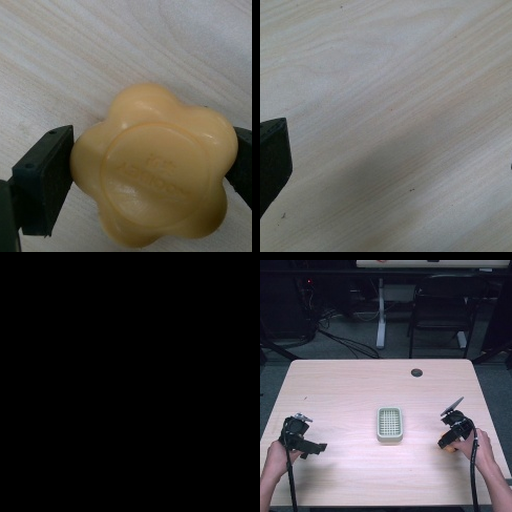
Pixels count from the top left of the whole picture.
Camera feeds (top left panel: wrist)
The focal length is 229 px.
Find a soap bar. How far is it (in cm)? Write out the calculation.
Location: (153, 166)
Edge pixels: (79, 138), (226, 202)
Apparent size = √((226 - 79)² + (202 - 138)²) = 160 px
Actual size ≈ 5.3 cm
Depth = focal length × actual size / apparent size = 229 × 5.3 / 160 = 7.6 cm
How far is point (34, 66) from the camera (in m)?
0.116
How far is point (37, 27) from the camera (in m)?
0.114
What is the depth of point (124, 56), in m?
0.113
